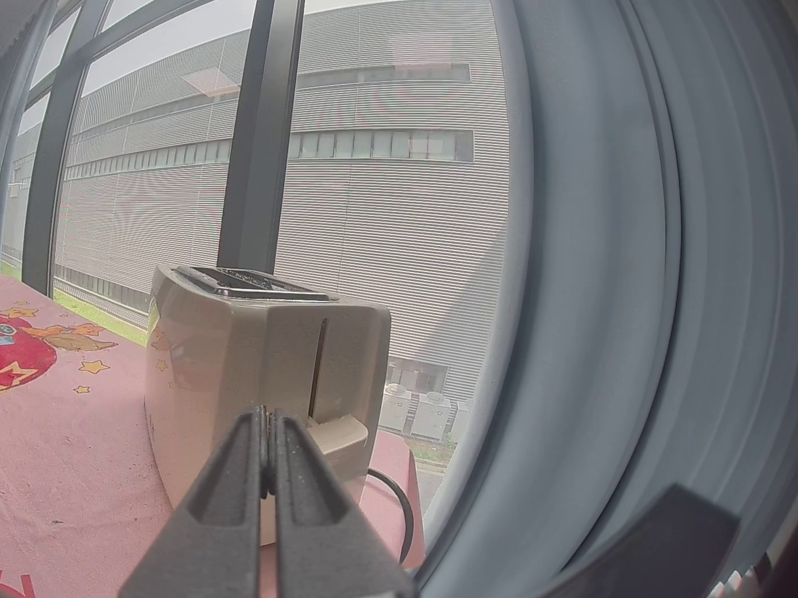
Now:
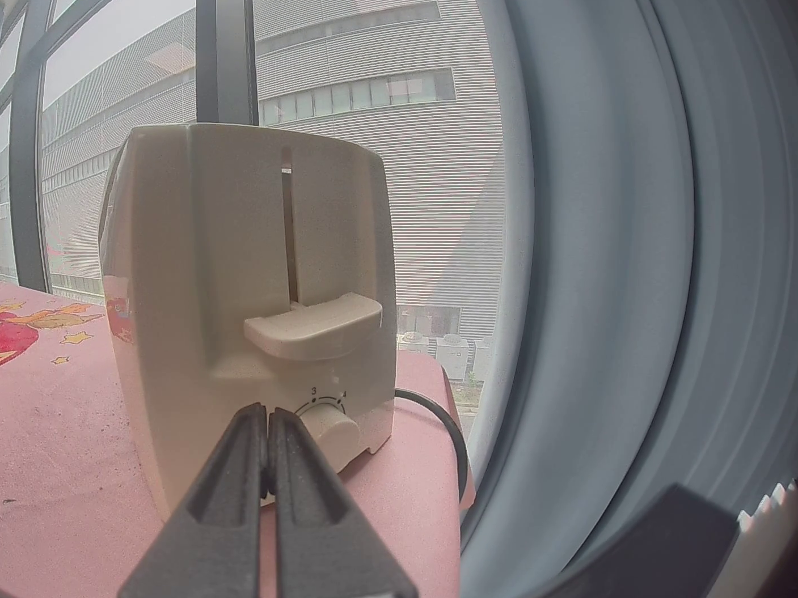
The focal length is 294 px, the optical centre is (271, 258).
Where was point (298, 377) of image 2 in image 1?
hidden
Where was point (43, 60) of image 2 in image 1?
[89, 62]
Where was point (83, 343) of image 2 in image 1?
[100, 374]
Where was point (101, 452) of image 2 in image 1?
[131, 488]
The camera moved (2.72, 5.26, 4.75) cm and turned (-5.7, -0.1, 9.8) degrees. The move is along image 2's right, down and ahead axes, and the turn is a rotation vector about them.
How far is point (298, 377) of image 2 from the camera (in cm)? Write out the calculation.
Match in image 1: hidden, so can't triangulate
Depth by eye ~ 10.4 cm
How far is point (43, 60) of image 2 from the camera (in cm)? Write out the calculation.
Match in image 1: (89, 62)
Lens distortion: too large to triangulate
Depth by eye ~ 125.1 cm
